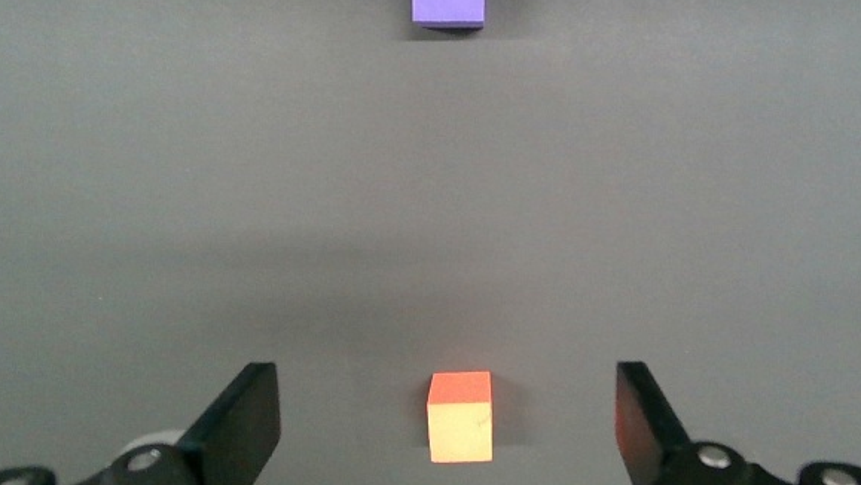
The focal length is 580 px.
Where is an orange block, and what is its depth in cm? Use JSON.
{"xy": [461, 396], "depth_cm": 55.9}
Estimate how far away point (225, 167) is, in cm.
57.4
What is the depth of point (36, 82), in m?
0.564
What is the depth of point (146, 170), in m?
0.576
